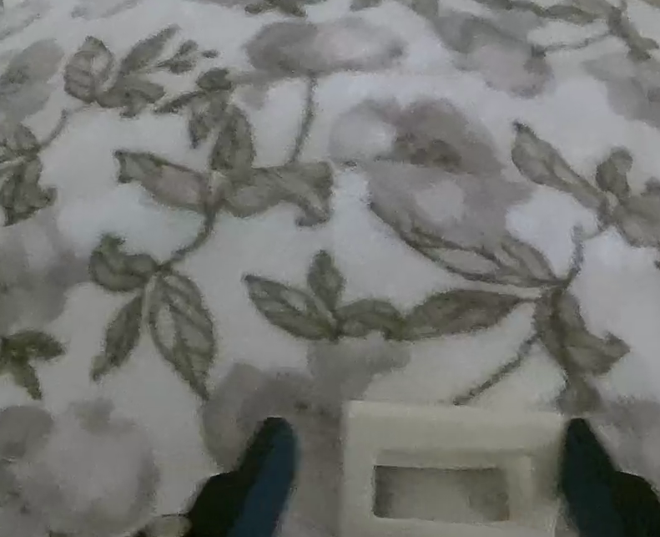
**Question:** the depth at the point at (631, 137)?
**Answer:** ~18.5 cm

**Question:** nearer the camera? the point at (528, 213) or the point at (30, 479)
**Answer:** the point at (30, 479)

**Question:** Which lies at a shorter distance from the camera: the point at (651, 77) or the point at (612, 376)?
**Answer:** the point at (612, 376)

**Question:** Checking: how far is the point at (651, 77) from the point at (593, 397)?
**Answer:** ~17.2 cm

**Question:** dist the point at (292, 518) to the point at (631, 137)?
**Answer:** ~19.4 cm

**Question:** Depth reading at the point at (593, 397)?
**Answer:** ~13.5 cm

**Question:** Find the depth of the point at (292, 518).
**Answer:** ~12.6 cm

